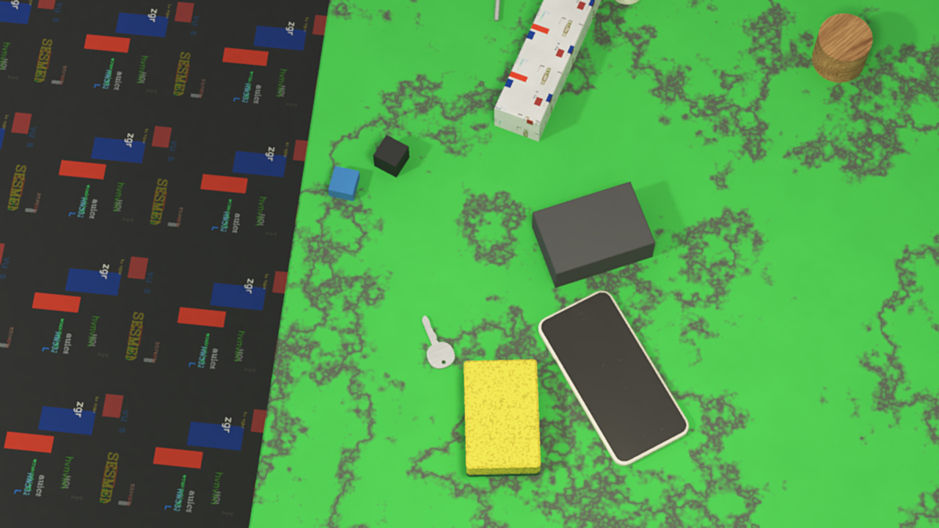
measured depth of the block located at (344, 183) - 1.98 metres
point-to-point distance the block located at (344, 183)–the cube located at (391, 155) - 0.05 metres
direct distance the phone located at (613, 378)–pixel (629, 431) - 0.05 metres
range to the cube located at (391, 155) - 1.98 metres
camera range to the key located at (438, 349) - 1.93 metres
pixel (543, 391) depth from viewpoint - 1.91 metres
true distance pixel (772, 128) to the key located at (438, 349) - 0.38 metres
